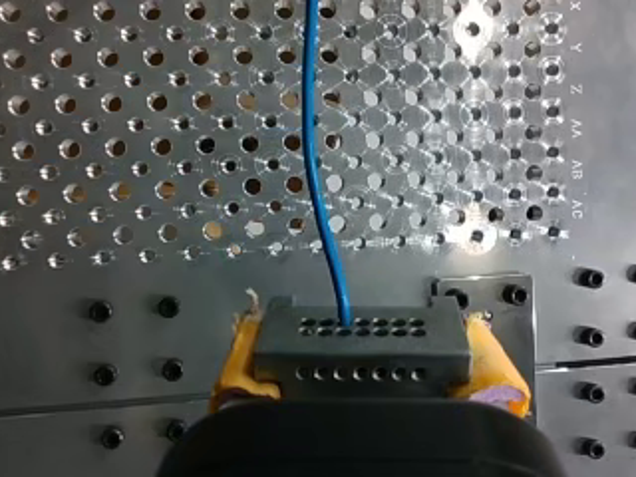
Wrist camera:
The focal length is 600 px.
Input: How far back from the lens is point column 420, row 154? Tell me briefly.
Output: Maybe 29.1 cm.
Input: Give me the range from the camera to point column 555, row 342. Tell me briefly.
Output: Estimated at 30.3 cm.
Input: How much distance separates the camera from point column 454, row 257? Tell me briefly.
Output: The camera is 29.6 cm from point column 454, row 257.
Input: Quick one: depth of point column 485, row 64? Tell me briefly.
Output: Depth: 29.0 cm.
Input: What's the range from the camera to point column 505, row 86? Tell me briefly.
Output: Approximately 29.2 cm.
